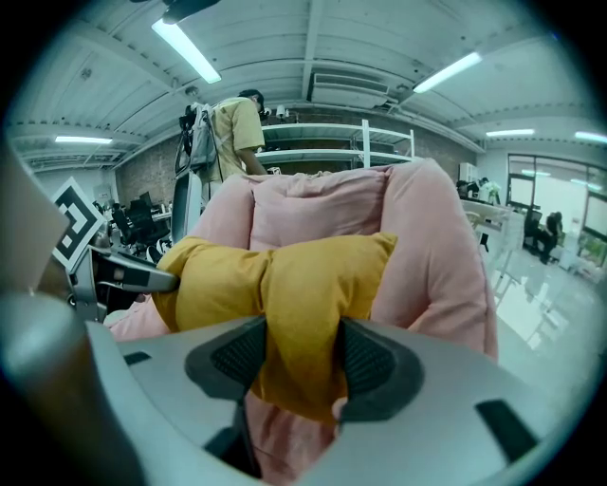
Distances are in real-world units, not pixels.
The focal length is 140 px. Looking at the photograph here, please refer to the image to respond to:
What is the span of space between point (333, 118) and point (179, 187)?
282.4 cm

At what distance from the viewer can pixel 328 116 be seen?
2.137 metres

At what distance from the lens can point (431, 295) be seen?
0.499 ft

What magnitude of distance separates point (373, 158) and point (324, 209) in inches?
100.14

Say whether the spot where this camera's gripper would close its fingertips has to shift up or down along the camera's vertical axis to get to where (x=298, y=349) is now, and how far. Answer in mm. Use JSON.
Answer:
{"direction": "down", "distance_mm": 30}

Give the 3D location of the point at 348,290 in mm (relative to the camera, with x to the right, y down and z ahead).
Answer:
(33, 36, 105)

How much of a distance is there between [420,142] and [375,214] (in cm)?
385.2

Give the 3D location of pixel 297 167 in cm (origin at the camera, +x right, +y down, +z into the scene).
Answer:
(-16.1, -136.8, 238.0)

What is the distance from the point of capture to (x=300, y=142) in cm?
226.5

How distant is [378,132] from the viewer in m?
1.829

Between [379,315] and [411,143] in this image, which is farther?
[411,143]

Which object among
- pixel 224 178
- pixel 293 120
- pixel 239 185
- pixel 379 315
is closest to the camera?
pixel 379 315

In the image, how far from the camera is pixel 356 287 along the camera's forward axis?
0.106 meters

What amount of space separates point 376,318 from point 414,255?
0.131 meters

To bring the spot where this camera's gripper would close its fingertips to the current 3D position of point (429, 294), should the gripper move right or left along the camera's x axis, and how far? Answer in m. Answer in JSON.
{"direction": "right", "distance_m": 0.177}

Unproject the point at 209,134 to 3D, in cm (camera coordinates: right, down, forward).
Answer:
(-51.7, -58.3, 56.1)

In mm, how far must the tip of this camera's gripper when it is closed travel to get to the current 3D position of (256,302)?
36

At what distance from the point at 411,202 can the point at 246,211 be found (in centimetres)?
40.9

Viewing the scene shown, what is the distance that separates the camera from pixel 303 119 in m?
2.150

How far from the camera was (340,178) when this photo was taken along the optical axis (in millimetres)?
314

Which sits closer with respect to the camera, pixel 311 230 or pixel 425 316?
pixel 425 316

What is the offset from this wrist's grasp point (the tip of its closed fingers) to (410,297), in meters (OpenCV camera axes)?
(0.163, 0.028, 0.073)

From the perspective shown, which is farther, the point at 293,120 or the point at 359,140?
the point at 359,140

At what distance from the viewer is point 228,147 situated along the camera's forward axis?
0.653m

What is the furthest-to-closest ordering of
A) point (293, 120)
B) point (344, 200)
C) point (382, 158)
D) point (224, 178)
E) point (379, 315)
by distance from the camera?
point (382, 158), point (293, 120), point (224, 178), point (344, 200), point (379, 315)

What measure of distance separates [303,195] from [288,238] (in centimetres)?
11.2

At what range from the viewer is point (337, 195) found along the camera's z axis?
30.4 cm
